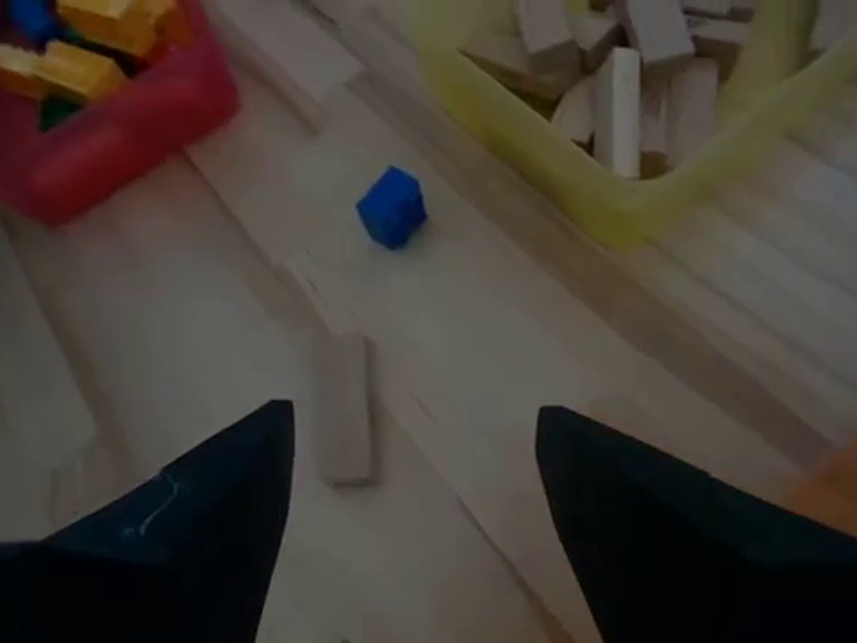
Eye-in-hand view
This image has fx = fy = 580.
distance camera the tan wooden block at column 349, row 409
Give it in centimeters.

I'd estimate 29.0 cm.

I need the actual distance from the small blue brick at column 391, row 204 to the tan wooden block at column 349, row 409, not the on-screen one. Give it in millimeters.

approx 110 mm

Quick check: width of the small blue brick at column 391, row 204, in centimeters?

Just about 4.0 cm.

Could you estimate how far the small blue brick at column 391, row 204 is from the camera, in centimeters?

I'd estimate 31.0 cm.

